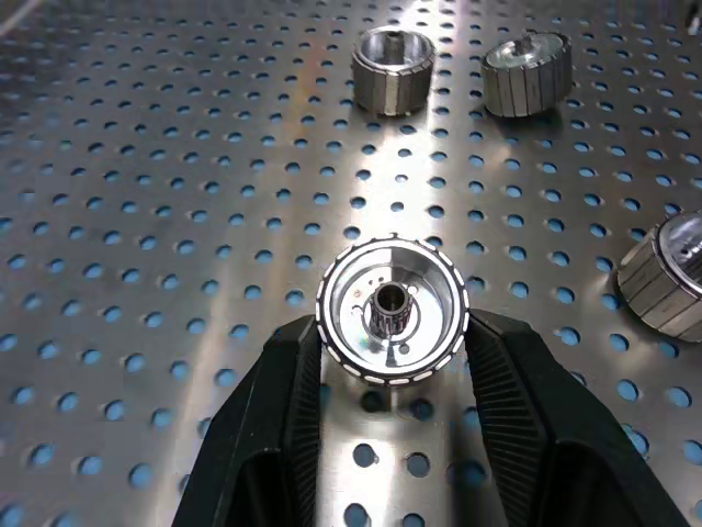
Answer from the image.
Query: At which pixel can you see any metal rollers, and how far away, in inches?
Result: (391, 310), 4 inches
Query: Estimate the camera's range to the surface at (36, 268). Report lengths in inches.
Result: Roughly 6 inches.
